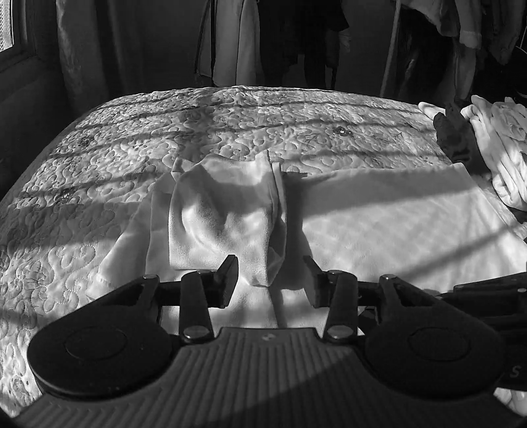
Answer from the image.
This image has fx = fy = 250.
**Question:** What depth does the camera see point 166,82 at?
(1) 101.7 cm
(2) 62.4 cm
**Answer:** 1

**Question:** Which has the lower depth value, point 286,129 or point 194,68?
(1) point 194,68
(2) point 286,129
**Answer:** 2

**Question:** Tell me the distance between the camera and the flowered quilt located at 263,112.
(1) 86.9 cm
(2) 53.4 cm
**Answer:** 2

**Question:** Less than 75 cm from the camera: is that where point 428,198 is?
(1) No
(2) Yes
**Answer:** 2

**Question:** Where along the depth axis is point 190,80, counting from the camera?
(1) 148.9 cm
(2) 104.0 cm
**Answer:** 2

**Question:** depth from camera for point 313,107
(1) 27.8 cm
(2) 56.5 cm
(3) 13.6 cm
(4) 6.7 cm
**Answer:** 2

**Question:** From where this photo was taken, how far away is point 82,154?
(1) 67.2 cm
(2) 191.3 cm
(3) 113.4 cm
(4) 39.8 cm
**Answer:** 4

